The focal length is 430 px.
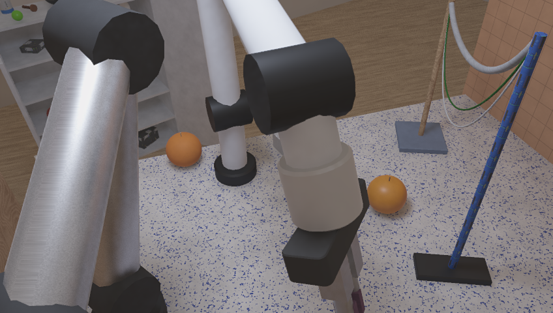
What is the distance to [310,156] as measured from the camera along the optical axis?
384 millimetres

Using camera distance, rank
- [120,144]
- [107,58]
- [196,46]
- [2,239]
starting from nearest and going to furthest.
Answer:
1. [107,58]
2. [120,144]
3. [2,239]
4. [196,46]

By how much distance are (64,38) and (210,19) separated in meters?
0.345

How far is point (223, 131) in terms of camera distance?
87.5 cm

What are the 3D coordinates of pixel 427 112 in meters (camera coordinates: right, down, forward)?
(0.353, -0.103, 1.002)

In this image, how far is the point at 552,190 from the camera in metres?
0.912

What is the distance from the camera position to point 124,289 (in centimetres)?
58.8

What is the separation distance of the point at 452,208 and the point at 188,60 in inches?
59.66

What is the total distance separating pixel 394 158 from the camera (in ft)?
3.305

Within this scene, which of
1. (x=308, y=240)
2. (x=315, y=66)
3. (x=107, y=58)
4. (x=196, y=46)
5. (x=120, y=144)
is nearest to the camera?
(x=315, y=66)

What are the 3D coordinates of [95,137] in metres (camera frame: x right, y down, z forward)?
(-0.167, -0.018, 0.396)

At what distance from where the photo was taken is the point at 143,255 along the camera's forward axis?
0.809m

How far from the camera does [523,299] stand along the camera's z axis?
0.716 m

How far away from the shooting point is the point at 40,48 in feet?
6.036

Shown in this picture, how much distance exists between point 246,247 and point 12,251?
505 millimetres

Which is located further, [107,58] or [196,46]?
[196,46]

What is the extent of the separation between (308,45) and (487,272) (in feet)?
1.915

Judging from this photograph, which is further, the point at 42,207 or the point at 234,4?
the point at 234,4

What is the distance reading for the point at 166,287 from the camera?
75.3cm

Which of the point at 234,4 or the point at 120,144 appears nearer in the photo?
the point at 234,4

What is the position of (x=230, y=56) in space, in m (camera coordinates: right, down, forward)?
(-0.085, -0.185, 0.793)

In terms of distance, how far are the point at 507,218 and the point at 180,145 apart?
69.7 cm

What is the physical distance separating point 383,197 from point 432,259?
141mm
